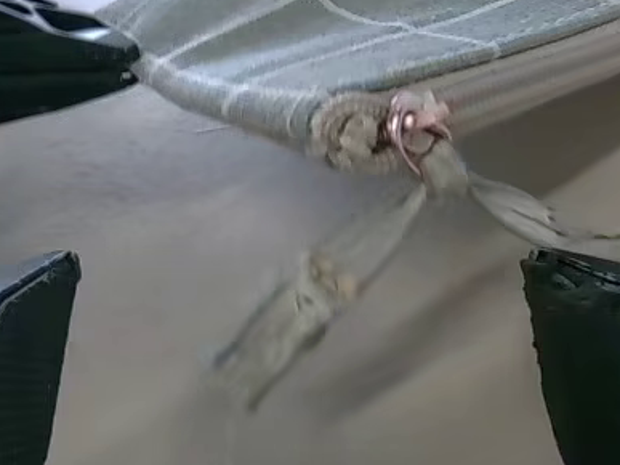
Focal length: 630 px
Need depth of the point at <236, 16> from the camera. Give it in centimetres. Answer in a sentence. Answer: Seen from the camera, the point at <236, 16> lies at a depth of 15 centimetres.
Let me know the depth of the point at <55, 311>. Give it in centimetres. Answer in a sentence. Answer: From the viewpoint of this photo, the point at <55, 311> is 9 centimetres away.
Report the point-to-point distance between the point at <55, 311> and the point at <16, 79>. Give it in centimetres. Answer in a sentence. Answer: The distance separating the point at <55, 311> and the point at <16, 79> is roughly 7 centimetres.
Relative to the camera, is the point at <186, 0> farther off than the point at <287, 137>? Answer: Yes.
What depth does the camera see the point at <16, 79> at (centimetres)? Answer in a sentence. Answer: From where the picture was taken, the point at <16, 79> is about 13 centimetres away.
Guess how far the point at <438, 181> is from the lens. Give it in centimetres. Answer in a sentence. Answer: From where the picture was taken, the point at <438, 181> is about 11 centimetres away.
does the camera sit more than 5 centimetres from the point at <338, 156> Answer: Yes.
